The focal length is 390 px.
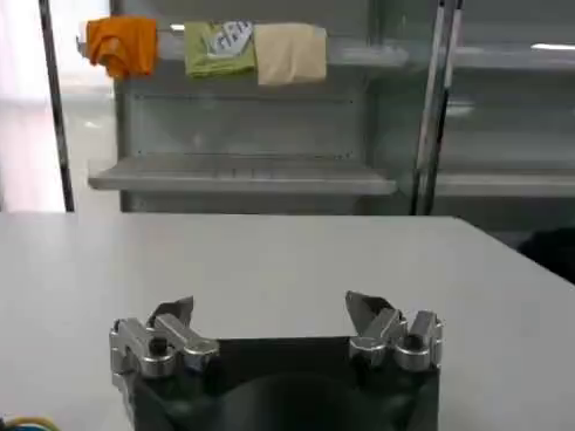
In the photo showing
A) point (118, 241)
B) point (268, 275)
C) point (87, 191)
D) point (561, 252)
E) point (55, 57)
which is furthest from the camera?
point (561, 252)

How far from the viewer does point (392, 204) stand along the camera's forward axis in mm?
1221

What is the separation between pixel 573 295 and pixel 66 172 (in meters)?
1.06

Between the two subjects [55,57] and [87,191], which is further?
[87,191]

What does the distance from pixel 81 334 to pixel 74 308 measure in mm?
45

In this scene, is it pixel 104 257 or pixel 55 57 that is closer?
pixel 104 257

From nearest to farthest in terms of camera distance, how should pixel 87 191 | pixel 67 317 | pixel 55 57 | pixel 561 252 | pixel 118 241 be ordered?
pixel 67 317 → pixel 118 241 → pixel 55 57 → pixel 87 191 → pixel 561 252

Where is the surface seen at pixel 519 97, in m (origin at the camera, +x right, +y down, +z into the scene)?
(0.863, -0.439, 1.503)

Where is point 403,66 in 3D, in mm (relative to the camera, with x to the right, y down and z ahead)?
(321, -415, 1107)

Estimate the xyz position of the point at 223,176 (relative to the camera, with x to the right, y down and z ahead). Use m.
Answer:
(-0.196, -0.118, 1.166)

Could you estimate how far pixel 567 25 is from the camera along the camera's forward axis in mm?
1464

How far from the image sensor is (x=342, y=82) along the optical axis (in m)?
1.44

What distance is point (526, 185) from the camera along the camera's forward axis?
121.3 cm

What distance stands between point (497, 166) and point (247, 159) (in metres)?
0.93

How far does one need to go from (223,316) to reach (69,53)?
1.10m

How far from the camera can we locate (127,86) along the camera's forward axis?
1382 millimetres

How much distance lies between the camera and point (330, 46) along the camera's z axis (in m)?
1.07

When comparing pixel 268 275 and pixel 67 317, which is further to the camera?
pixel 268 275

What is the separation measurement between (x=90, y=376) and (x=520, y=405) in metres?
0.28

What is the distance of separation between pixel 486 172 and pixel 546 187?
0.697ft

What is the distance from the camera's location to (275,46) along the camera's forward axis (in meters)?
1.04

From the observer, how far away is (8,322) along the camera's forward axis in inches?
11.85

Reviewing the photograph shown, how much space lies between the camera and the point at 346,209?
1.53m
